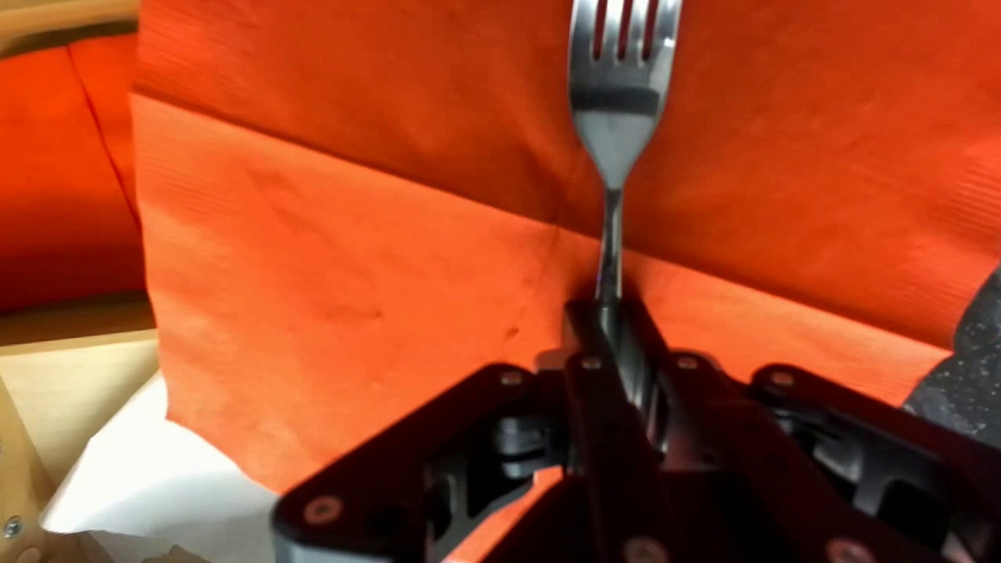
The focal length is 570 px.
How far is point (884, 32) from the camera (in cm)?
14.2
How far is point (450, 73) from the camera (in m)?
0.15
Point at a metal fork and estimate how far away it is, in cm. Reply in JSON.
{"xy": [620, 69], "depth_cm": 14.2}
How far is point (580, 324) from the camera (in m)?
0.15
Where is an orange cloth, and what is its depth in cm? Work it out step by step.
Pixel: (71, 251)
Endpoints: (38, 51), (73, 297)
Apparent size = √((73 − 38)² + (297 − 51)²) = 248 px
Real size ≈ 13.0 cm
Distance from the camera = focal length × real size ÷ apparent size = 570 × 13.0 ÷ 248 = 29.9 cm
